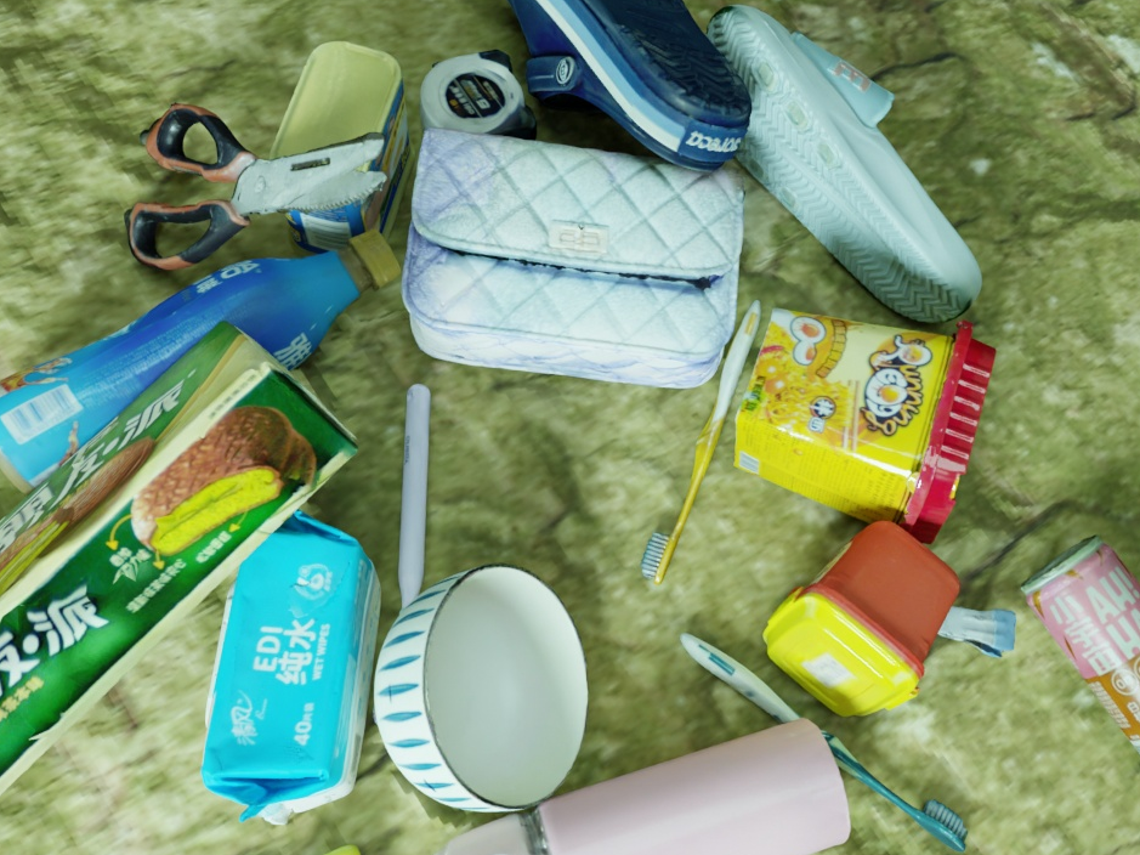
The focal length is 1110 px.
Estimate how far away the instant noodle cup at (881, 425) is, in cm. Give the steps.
Edge pixels: (754, 366), (973, 442)
Physical span ~ 13.2 cm
Apparent span = sqrt((973 - 754)**2 + (442 - 366)**2) = 232 px
Distance = focal length * physical span / apparent span = 1110 * 13.2 / 232 = 63.2 cm
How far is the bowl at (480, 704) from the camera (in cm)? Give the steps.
Edge pixels: (481, 566), (480, 812)
Physical span ~ 12.1 cm
Apparent span = sqrt((481 - 480)**2 + (812 - 566)**2) = 246 px
Distance = focal length * physical span / apparent span = 1110 * 12.1 / 246 = 54.6 cm
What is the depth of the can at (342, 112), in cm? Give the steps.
Edge pixels: (322, 43), (343, 246)
Physical span ~ 11.7 cm
Apparent span = sqrt((343 - 322)**2 + (246 - 43)**2) = 204 px
Distance = focal length * physical span / apparent span = 1110 * 11.7 / 204 = 63.7 cm
